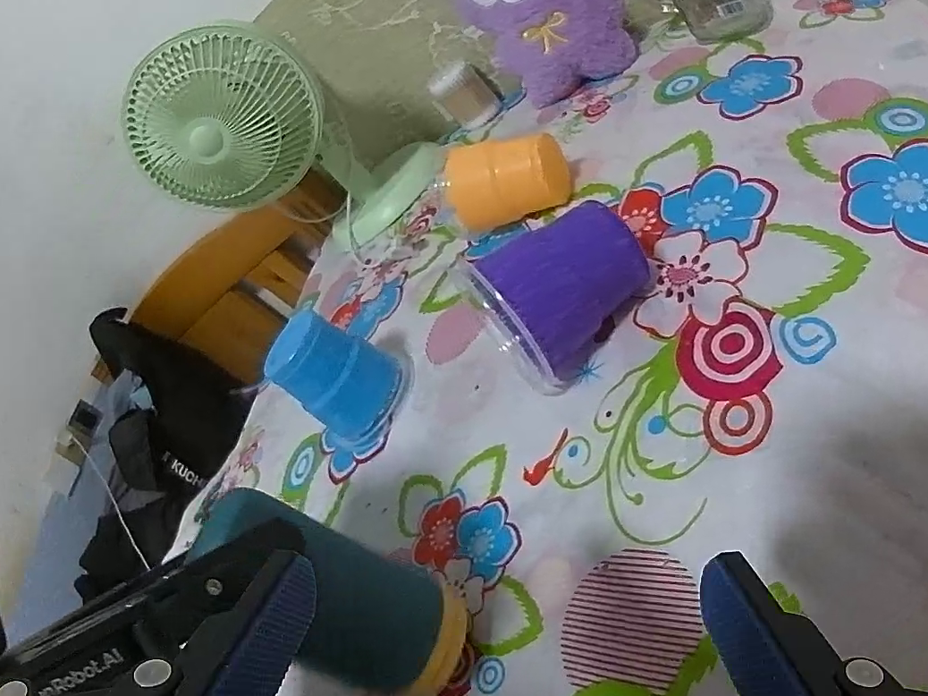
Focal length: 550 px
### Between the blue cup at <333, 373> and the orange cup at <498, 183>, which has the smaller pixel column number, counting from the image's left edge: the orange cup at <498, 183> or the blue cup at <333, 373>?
the blue cup

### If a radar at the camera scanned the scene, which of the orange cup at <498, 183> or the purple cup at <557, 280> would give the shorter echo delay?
the purple cup

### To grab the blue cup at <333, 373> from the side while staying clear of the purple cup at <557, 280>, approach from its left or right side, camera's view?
left

